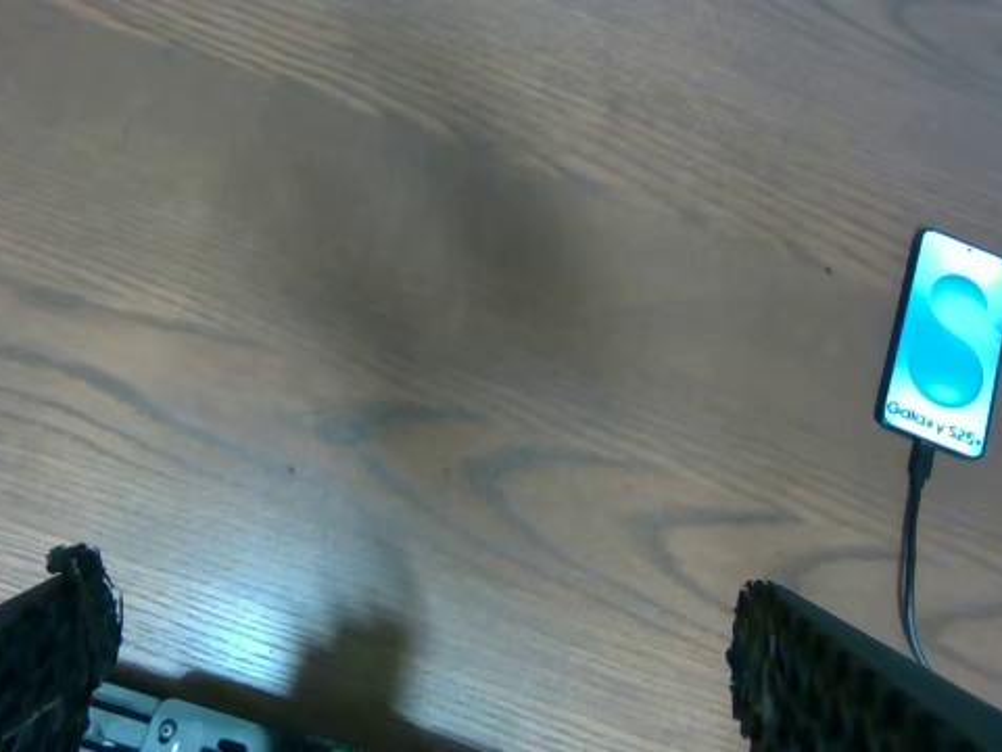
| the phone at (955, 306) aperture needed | 7.7 centimetres |
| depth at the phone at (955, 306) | 47.7 centimetres |
